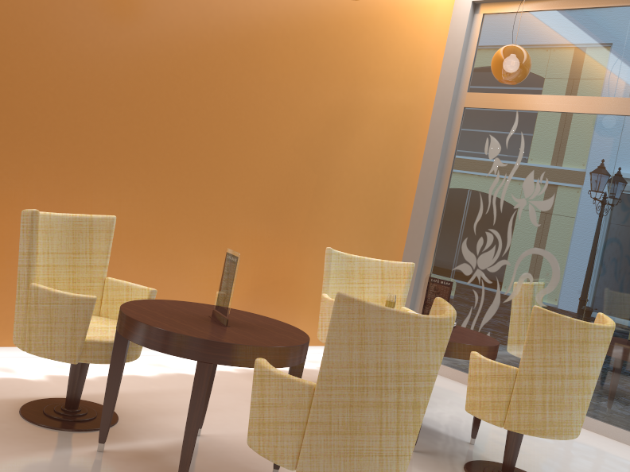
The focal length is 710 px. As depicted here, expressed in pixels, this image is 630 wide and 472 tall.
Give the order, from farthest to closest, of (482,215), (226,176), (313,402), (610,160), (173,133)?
(482,215)
(610,160)
(226,176)
(173,133)
(313,402)

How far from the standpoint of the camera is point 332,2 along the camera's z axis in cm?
564

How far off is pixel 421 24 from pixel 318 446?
4893 mm

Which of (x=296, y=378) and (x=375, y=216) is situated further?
(x=375, y=216)

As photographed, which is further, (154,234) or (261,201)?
(261,201)

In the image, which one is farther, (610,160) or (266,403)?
(610,160)

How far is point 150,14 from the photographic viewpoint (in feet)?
15.0

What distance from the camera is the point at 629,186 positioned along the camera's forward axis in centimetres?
544

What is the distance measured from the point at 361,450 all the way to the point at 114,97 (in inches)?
117

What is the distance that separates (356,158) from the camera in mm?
6143

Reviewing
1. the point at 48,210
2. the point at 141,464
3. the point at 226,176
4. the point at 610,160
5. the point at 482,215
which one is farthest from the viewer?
the point at 482,215

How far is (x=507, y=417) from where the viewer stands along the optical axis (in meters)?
3.64

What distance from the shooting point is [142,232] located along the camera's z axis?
4.81 meters

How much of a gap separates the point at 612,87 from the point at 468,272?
200 centimetres

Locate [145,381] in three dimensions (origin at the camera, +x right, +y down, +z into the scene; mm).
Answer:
(-1069, 914, 4509)

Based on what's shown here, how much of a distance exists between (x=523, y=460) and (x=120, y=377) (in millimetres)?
2563

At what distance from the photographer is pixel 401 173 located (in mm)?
6600

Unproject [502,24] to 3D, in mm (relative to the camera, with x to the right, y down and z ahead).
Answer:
(1731, -1959, 6427)

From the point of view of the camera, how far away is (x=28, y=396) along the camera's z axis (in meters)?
3.82

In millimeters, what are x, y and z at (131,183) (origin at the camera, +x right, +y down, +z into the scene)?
(-1205, -344, 4690)

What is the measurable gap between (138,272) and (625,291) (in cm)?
365

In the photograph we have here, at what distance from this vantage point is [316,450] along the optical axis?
8.15ft

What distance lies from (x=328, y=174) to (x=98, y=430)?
121 inches
